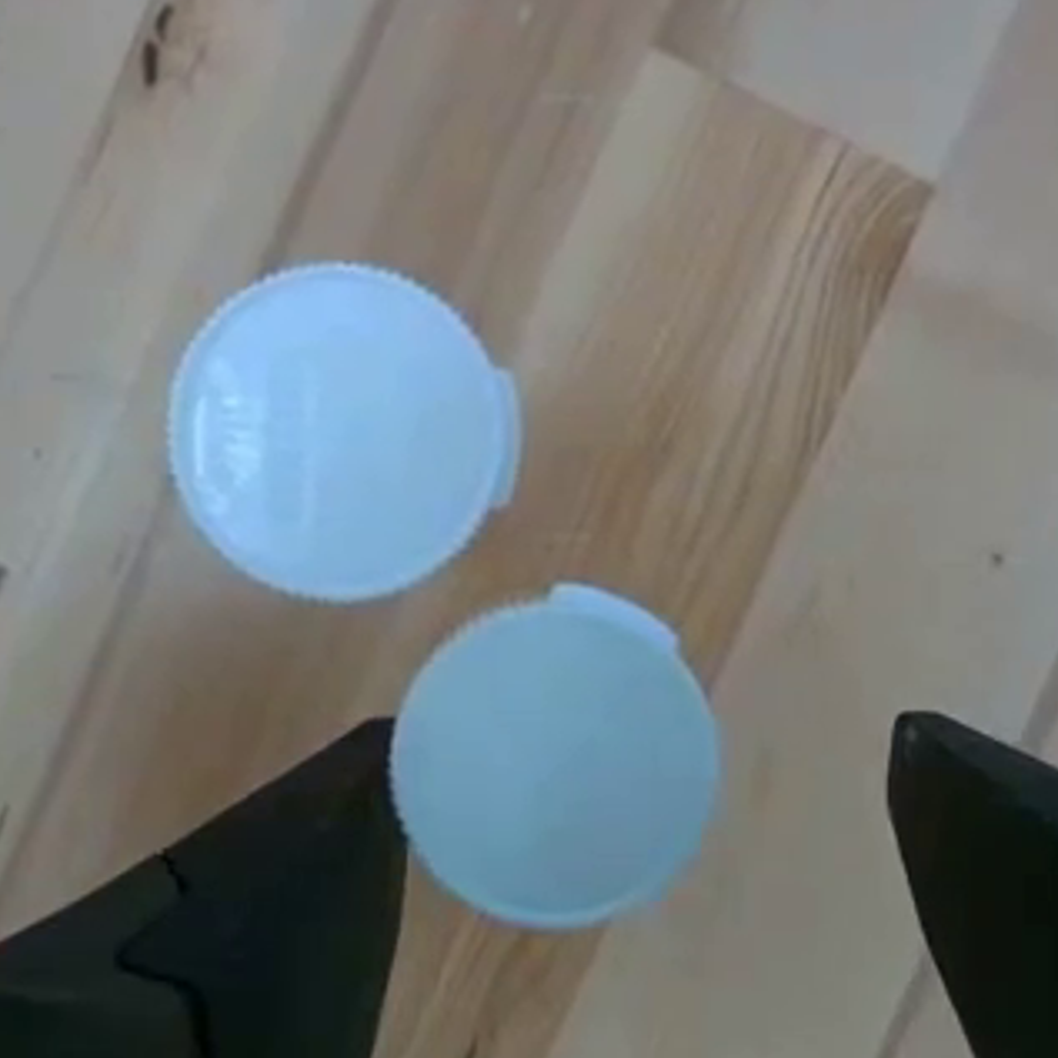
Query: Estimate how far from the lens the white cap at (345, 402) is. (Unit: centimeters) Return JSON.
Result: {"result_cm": 8.5}
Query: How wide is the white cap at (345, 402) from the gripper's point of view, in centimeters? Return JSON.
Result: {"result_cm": 2.6}
